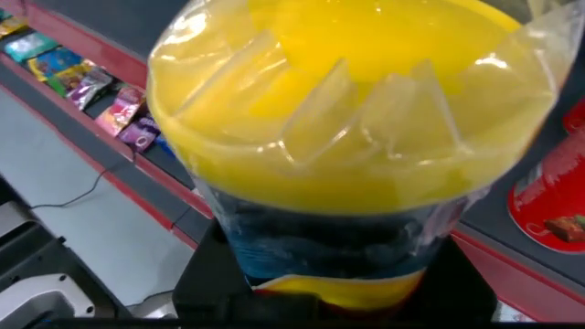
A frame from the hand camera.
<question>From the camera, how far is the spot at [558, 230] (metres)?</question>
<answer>0.203 metres</answer>
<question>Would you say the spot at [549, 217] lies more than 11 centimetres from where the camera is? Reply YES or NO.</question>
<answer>YES</answer>
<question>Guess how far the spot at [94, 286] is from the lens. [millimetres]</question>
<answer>404 millimetres</answer>
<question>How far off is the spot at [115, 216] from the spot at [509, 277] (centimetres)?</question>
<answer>138.6 centimetres</answer>
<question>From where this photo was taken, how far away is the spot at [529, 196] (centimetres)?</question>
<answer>21.4 centimetres</answer>
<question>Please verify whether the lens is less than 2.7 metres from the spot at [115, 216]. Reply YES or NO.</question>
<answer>YES</answer>
